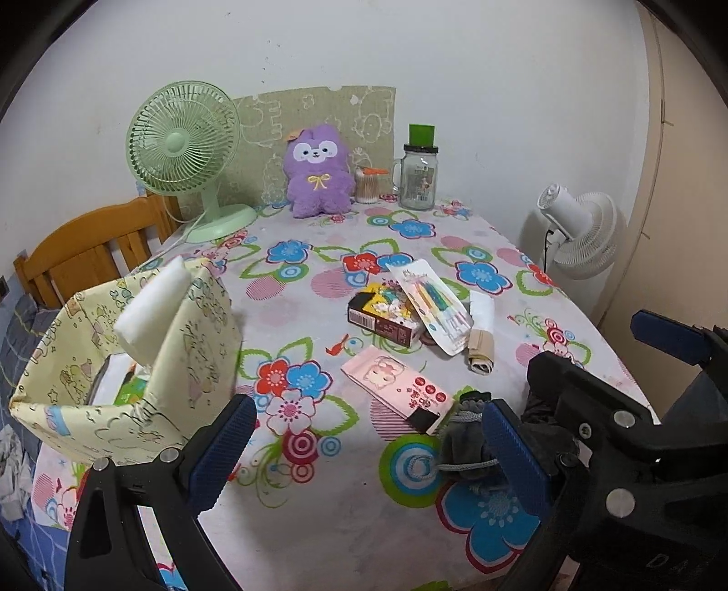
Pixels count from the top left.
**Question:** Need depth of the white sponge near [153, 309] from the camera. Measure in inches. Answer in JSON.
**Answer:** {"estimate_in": 5.6}

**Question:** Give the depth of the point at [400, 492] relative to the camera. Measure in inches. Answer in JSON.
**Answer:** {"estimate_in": 6.3}

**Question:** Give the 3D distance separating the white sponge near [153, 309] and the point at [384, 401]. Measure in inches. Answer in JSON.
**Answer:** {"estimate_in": 7.2}

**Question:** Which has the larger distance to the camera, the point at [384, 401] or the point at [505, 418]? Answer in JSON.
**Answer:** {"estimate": "point at [384, 401]"}

